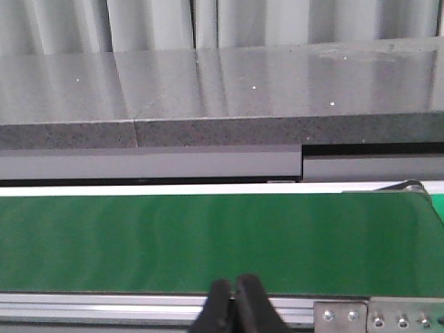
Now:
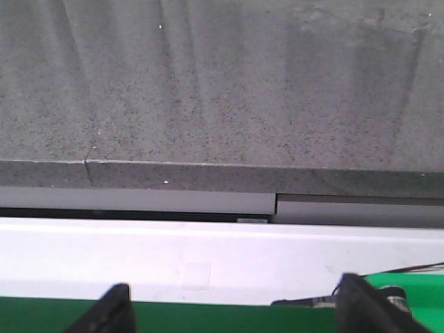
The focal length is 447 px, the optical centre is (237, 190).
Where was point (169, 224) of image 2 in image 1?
[205, 185]
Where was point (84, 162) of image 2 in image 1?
[133, 121]
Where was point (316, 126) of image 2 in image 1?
[335, 97]
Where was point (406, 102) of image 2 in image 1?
[417, 82]
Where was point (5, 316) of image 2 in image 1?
[64, 205]
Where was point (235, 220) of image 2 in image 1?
[266, 181]
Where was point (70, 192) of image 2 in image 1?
[118, 158]
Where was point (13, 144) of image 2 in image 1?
[73, 115]
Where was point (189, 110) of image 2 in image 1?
[223, 95]
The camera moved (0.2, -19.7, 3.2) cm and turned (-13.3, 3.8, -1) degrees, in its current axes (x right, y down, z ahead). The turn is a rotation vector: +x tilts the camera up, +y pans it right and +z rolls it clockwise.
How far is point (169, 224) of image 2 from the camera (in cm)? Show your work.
Match in image 1: (205, 185)
Lens distortion: small
Corrected for the turn = (205, 185) rotated by (13.3, -3.8, 1) degrees = (174, 78)
Parallax in y = 78 - 224 = -146 px
Pixels from centre = 78 - 190 = -112 px
Depth = (focal length * move down - pixels from centre * move ahead) / parallax = (447 * (-19.7) - (-112) * 3.2) / (-146) = (-8805.9 - (-358.4)) / (-146) = -8447.5 / (-146) = 57.9 cm
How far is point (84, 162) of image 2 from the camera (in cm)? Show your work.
Match in image 1: (133, 121)
Lens distortion: small
Corrected for the turn = (133, 121) rotated by (13.3, -3.8, 1) degrees = (95, 4)
Parallax in y = 4 - 162 = -158 px
Pixels from centre = 4 - 190 = -186 px
Depth = (focal length * move down - pixels from centre * move ahead) / parallax = (447 * (-19.7) - (-186) * 3.2) / (-158) = (-8805.9 - (-595.2)) / (-158) = -8210.7 / (-158) = 52.0 cm
